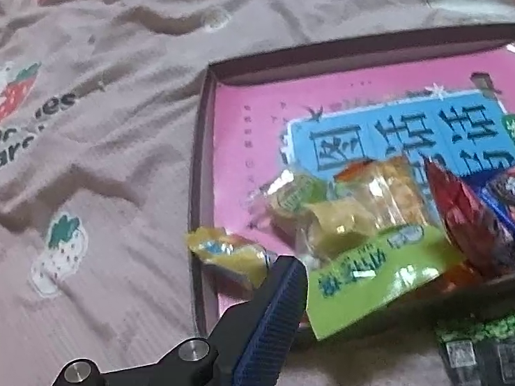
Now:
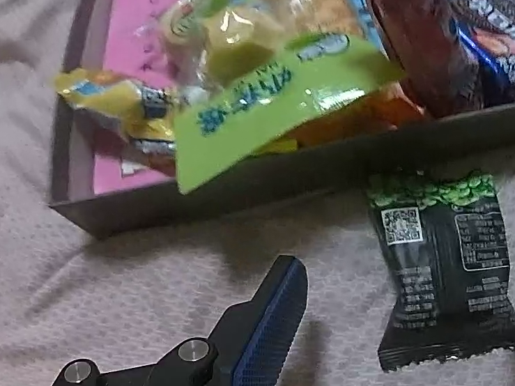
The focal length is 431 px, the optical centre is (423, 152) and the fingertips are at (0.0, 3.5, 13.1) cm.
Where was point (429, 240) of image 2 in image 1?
[480, 362]
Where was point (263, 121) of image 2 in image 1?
[370, 292]
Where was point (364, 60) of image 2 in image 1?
[435, 244]
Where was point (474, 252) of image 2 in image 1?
[511, 369]
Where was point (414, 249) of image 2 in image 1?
[469, 369]
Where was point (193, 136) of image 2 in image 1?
[317, 297]
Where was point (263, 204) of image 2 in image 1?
[358, 338]
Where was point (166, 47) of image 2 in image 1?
[270, 213]
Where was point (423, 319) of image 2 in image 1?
out of view
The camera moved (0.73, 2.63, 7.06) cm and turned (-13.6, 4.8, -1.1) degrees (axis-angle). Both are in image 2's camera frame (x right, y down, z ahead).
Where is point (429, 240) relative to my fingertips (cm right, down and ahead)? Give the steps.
Same point in image 1: (480, 362)
Lens distortion: too large to triangulate
Estimated depth ~ 14.6 cm
Right of the camera = (x - centre x) * depth / focal length = (429 - 423) * 14.6 / 431 = 0.2 cm
Down from the camera = (y - centre y) * depth / focal length = (240 - 152) * 14.6 / 431 = 3.0 cm
Offset = (right, down, depth) - fingertips = (0.2, 3.0, 14.6) - (0.0, 3.5, 13.1) = (0.2, -0.5, 1.5) cm
Is that point where the fingertips would close? no
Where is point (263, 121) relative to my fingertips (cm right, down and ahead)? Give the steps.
Same point in image 1: (370, 292)
Lens distortion: too large to triangulate
Estimated depth ~ 12.3 cm
Right of the camera ~ -4.8 cm
Down from the camera ~ -0.9 cm
Offset = (right, down, depth) - fingertips = (-4.8, -0.9, 12.3) - (0.0, 3.5, 13.1) = (-4.8, -4.4, -0.8) cm
Is that point where the fingertips would close? no
